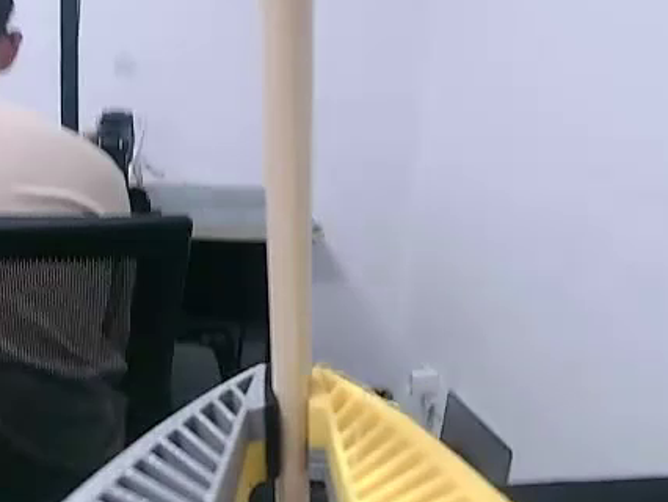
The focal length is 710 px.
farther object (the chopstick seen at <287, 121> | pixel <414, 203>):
pixel <414, 203>
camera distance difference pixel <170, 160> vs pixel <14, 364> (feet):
4.1
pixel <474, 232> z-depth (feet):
4.8
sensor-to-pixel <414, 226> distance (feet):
5.6
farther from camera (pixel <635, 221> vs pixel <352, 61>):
pixel <352, 61>
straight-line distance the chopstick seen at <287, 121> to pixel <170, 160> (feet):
6.1
